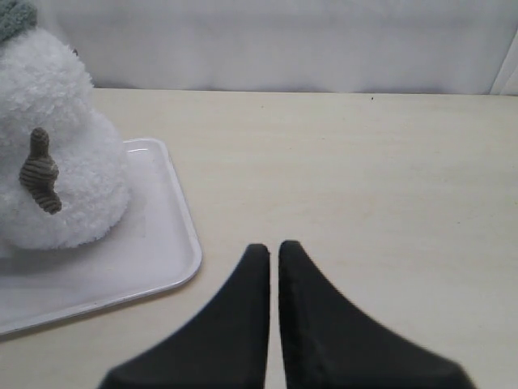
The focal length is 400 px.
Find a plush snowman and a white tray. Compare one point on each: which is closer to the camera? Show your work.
Plush snowman: at (65, 188), depth: about 31.9 cm
White tray: at (150, 254), depth: about 37.4 cm
Compare the depths: 31.9 < 37.4
Answer: plush snowman
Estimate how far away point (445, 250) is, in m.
0.381
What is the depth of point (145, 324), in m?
0.314
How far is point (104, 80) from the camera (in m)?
0.700
